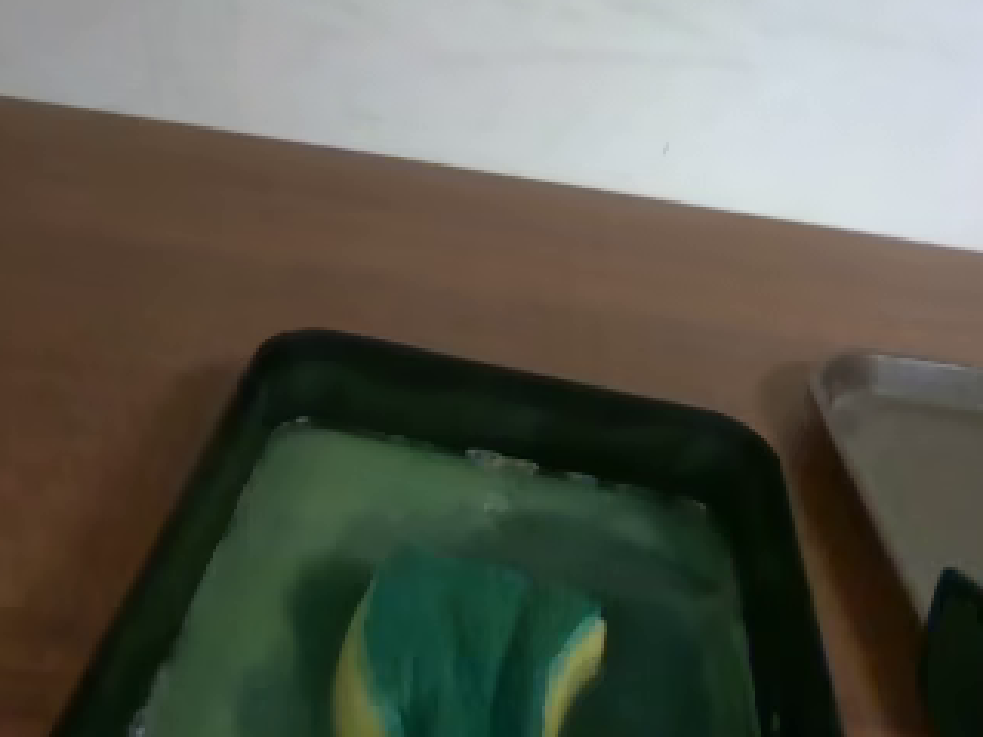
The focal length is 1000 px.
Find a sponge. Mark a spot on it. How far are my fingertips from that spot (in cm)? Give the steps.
Where the fingertips would meet: pixel (428, 632), depth ≈ 9.5 cm
Sponge: pixel (473, 649), depth ≈ 26.6 cm
Ahead = object depth − fingertip depth = 26.6 − 9.5 = 17.1 cm
Right of the fingertips ≈ 1.0 cm
Down from the fingertips ≈ 6.5 cm
Straight-line distance = √(ahead² + right² + down²) = √(17.1² + 1.0² + 6.5²) = 18.3 cm
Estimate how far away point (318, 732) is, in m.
0.269
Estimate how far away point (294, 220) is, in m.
0.534
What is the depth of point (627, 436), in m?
0.371
